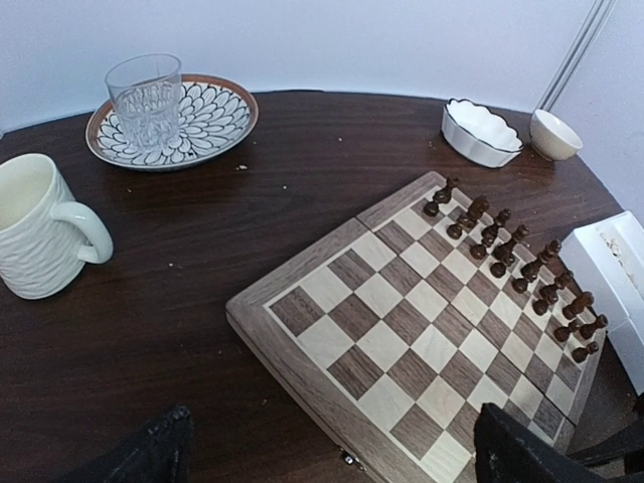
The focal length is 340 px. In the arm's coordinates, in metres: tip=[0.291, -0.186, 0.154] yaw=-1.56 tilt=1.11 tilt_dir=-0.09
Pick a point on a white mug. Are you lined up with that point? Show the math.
White mug: at (50, 233)
Spot straight below the gripper: (292, 457)
Offset right in the image ≈ -0.203 m
Offset up in the image ≈ 0.114 m
Image right, in the arm's axes = (cos(yaw), sin(yaw)) = (cos(-1.56), sin(-1.56)) = (0.011, -1.000)
Image up, in the arm's axes = (-sin(yaw), cos(yaw)) = (1.000, 0.011)
Move = offset right · image right + offset up · image up = -0.203 · (0.011, -1.000) + 0.114 · (1.000, 0.011) = (0.112, 0.204) m
Goal = tip + move = (0.291, -0.186) + (0.112, 0.204) = (0.403, 0.018) m
Distance to move = √(0.112² + 0.204²) = 0.233 m
Lined up (within 0.02 m)? 0.233 ≥ 0.02, so no
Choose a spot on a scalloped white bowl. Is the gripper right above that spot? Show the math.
Scalloped white bowl: at (470, 135)
Spot straight below the gripper: (292, 457)
Offset right in the image ≈ 0.212 m
Offset up in the image ≈ 0.382 m
Image right, in the arm's axes = (cos(yaw), sin(yaw)) = (cos(-1.56), sin(-1.56)) = (0.011, -1.000)
Image up, in the arm's axes = (-sin(yaw), cos(yaw)) = (1.000, 0.011)
Move = offset right · image right + offset up · image up = 0.212 · (0.011, -1.000) + 0.382 · (1.000, 0.011) = (0.384, -0.208) m
Goal = tip + move = (0.291, -0.186) + (0.384, -0.208) = (0.675, -0.394) m
Distance to move = √(0.384² + (-0.208)²) = 0.437 m
Lined up (within 0.02 m)? 0.437 ≥ 0.02, so no
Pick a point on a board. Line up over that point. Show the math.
Board: at (389, 332)
Spot straight below the gripper: (292, 457)
Offset right in the image ≈ 0.066 m
Offset up in the image ≈ 0.091 m
Image right, in the arm's axes = (cos(yaw), sin(yaw)) = (cos(-1.56), sin(-1.56)) = (0.011, -1.000)
Image up, in the arm's axes = (-sin(yaw), cos(yaw)) = (1.000, 0.011)
Move = offset right · image right + offset up · image up = 0.066 · (0.011, -1.000) + 0.091 · (1.000, 0.011) = (0.092, -0.065) m
Goal = tip + move = (0.291, -0.186) + (0.092, -0.065) = (0.383, -0.251) m
Distance to move = √(0.092² + (-0.065)²) = 0.113 m
Lined up already (within 0.02 m)? 0.113 ≥ 0.02, so no
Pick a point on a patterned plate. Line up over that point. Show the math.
Patterned plate: at (217, 110)
Spot straight below the gripper: (292, 457)
Offset right in the image ≈ -0.132 m
Offset up in the image ≈ 0.374 m
Image right, in the arm's axes = (cos(yaw), sin(yaw)) = (cos(-1.56), sin(-1.56)) = (0.011, -1.000)
Image up, in the arm's axes = (-sin(yaw), cos(yaw)) = (1.000, 0.011)
Move = offset right · image right + offset up · image up = -0.132 · (0.011, -1.000) + 0.374 · (1.000, 0.011) = (0.373, 0.136) m
Goal = tip + move = (0.291, -0.186) + (0.373, 0.136) = (0.664, -0.050) m
Distance to move = √(0.373² + 0.136²) = 0.397 m
Lined up already (within 0.02 m)? 0.397 ≥ 0.02, so no
